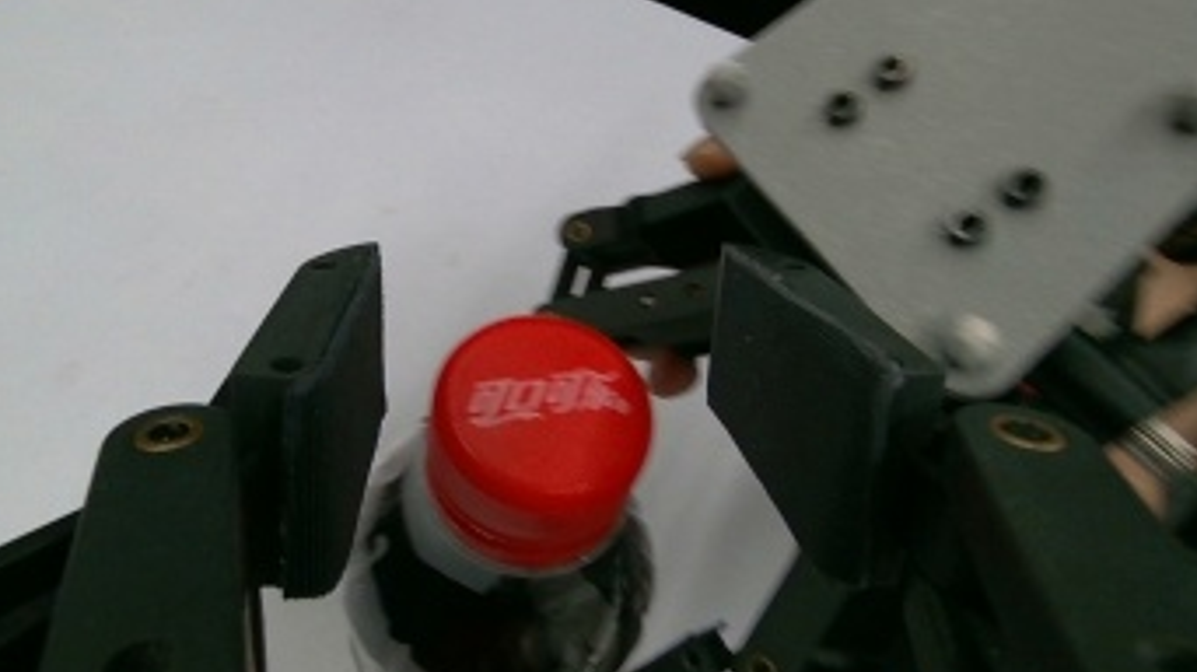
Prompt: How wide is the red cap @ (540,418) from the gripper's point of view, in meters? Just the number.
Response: 0.031

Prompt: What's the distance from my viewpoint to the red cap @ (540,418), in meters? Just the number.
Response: 0.108

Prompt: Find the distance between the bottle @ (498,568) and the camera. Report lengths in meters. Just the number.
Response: 0.119

